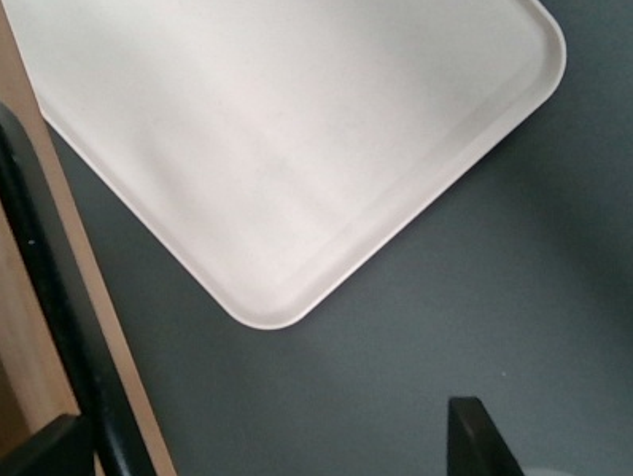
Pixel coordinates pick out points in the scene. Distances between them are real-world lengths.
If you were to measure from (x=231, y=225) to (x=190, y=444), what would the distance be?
6.16 inches

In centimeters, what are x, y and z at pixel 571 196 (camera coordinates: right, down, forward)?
(16.2, -2.7, 39.1)

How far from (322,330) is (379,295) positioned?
0.146ft

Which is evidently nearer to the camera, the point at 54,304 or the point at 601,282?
the point at 54,304

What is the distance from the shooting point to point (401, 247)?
0.399m

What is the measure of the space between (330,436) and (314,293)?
10.1 cm

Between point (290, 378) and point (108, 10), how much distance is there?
0.266 m

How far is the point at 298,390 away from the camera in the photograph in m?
0.419

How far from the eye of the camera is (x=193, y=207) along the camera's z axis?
395 millimetres

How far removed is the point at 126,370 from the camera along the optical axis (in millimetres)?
208

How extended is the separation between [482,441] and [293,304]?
289mm

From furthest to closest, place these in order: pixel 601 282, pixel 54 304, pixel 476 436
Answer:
pixel 601 282 → pixel 54 304 → pixel 476 436

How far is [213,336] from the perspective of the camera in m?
0.413

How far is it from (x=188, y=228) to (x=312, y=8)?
0.526 feet

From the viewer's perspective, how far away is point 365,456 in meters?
0.426

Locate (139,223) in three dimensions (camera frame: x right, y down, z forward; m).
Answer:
(-0.117, -0.010, 0.399)

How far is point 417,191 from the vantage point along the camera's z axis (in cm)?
39.1

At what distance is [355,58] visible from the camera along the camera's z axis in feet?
1.238

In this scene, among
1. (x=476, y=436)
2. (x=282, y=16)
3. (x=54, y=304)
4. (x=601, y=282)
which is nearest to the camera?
(x=476, y=436)

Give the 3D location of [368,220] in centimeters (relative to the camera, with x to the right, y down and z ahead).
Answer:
(3.3, -1.2, 39.6)

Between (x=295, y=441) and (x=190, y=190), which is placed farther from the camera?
(x=295, y=441)

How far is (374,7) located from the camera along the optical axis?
1.219ft

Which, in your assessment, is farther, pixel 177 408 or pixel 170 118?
pixel 177 408
